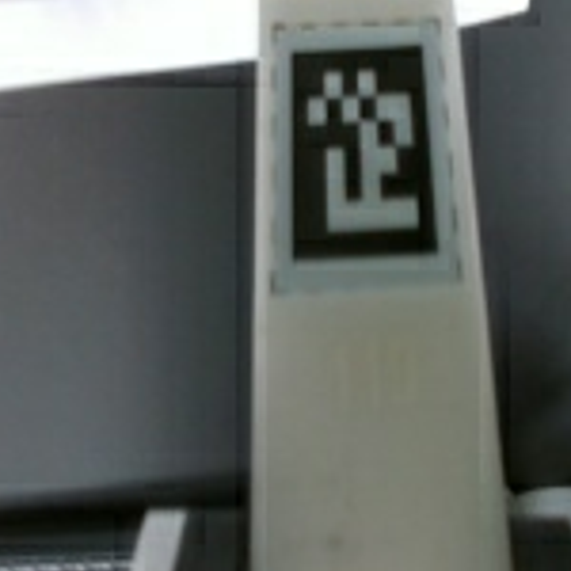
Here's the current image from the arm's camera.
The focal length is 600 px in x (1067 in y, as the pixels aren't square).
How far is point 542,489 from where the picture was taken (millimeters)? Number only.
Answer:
434
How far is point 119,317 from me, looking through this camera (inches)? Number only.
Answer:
13.0
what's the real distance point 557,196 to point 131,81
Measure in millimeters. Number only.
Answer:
182
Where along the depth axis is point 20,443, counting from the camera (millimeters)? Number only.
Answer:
424
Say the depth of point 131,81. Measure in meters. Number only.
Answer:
0.234
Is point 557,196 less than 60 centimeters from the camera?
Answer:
Yes.
